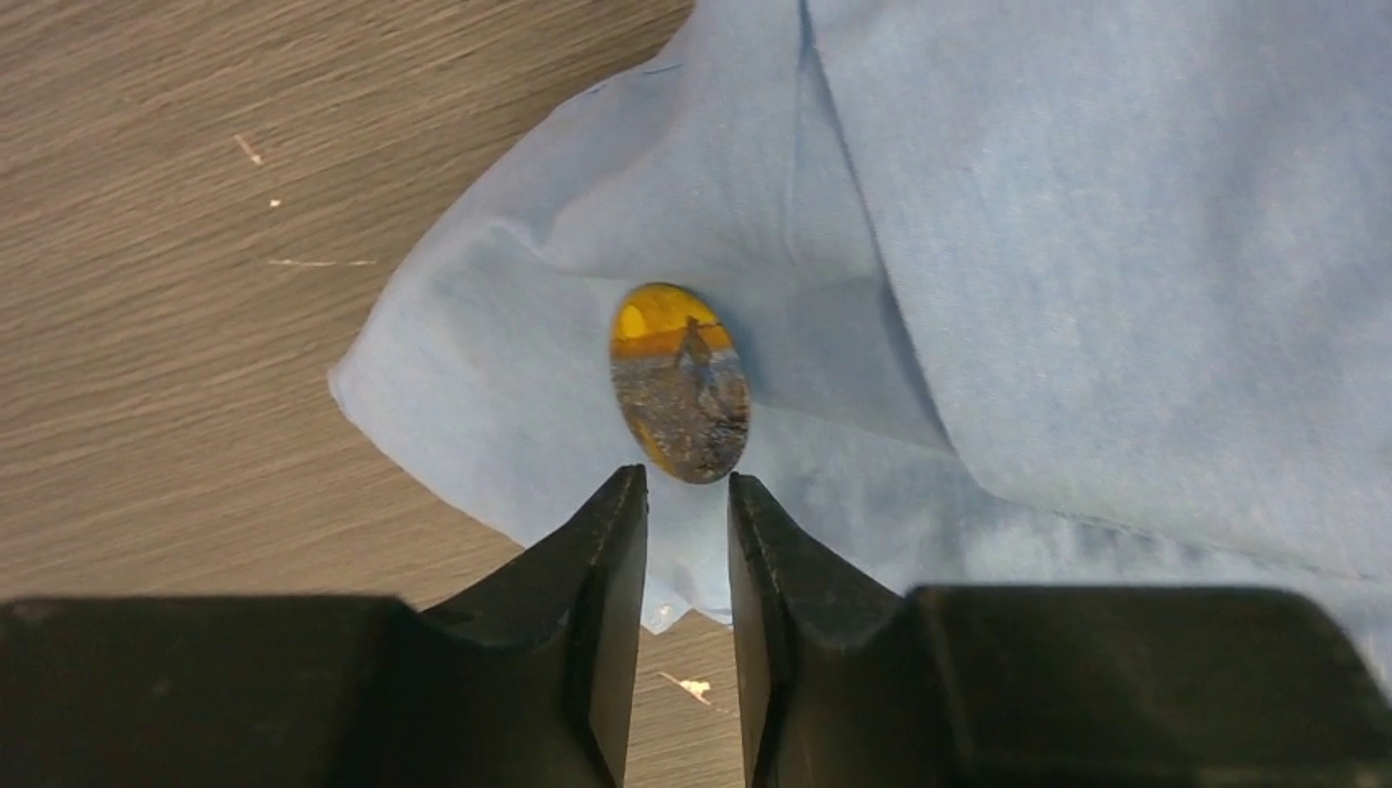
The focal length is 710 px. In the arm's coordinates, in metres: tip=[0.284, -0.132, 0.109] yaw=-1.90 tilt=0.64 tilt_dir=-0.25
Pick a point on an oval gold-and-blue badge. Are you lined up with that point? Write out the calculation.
Oval gold-and-blue badge: at (663, 389)
Going straight down, the gripper lands at: (680, 482)
Offset right in the image ≈ -0.003 m
Offset up in the image ≈ 0.021 m
Image right, in the arm's axes = (cos(yaw), sin(yaw)) = (cos(-1.90), sin(-1.90)) = (-0.323, -0.946)
Image up, in the arm's axes = (-sin(yaw), cos(yaw)) = (0.946, -0.323)
Move = offset right × image right + offset up × image up = -0.003 × (-0.323, -0.946) + 0.021 × (0.946, -0.323) = (0.021, -0.004) m
Target = tip + move = (0.284, -0.132) + (0.021, -0.004) = (0.305, -0.136) m
Length of the move = √(0.021² + (-0.004)²) = 0.021 m
Lined up (within 0.02 m)? 0.021 ≥ 0.02, so no
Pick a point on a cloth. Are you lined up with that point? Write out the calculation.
Cloth: at (1016, 214)
Going straight down, the gripper lands at: (680, 482)
Offset right in the image ≈ 0.046 m
Offset up in the image ≈ 0.055 m
Image right, in the arm's axes = (cos(yaw), sin(yaw)) = (cos(-1.90), sin(-1.90)) = (-0.323, -0.946)
Image up, in the arm's axes = (-sin(yaw), cos(yaw)) = (0.946, -0.323)
Move = offset right × image right + offset up × image up = 0.046 × (-0.323, -0.946) + 0.055 × (0.946, -0.323) = (0.037, -0.061) m
Target = tip + move = (0.284, -0.132) + (0.037, -0.061) = (0.321, -0.193) m
Length of the move = √(0.037² + (-0.061)²) = 0.071 m
Lined up (within 0.02 m)? 0.071 ≥ 0.02, so no
